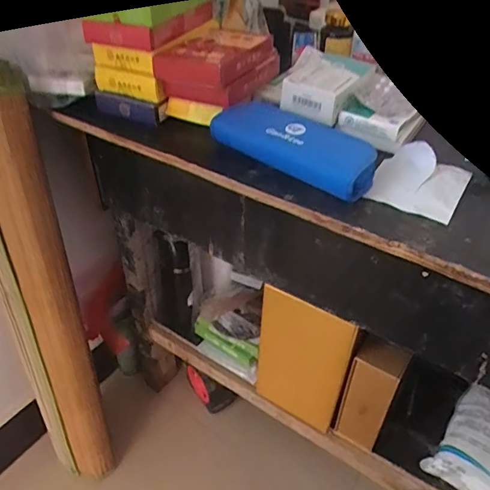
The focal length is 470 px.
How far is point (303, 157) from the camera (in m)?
0.471
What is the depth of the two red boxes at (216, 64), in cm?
57.5
